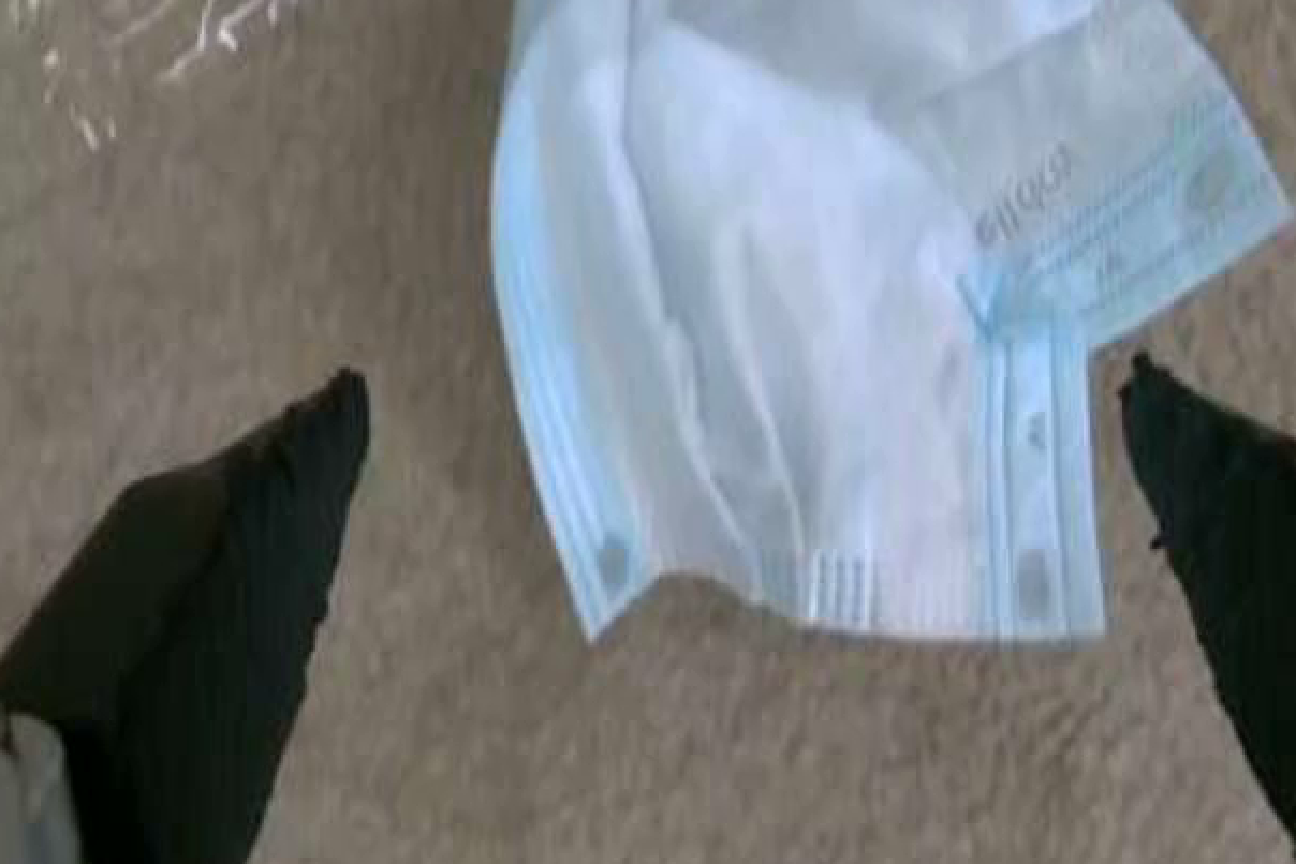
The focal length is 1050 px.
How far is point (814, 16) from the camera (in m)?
0.148
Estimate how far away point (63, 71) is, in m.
0.163
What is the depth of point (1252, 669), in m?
0.106
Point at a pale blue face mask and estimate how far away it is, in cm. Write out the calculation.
Location: (831, 301)
Endpoints: (493, 211), (1273, 170)
Size in pixels = sqrt((1273 - 493)^2 + (211 - 170)^2) = 781 px
Actual size: about 10.9 cm
Depth = focal length * actual size / size in pixels = 1050 * 10.9 / 781 = 14.7 cm
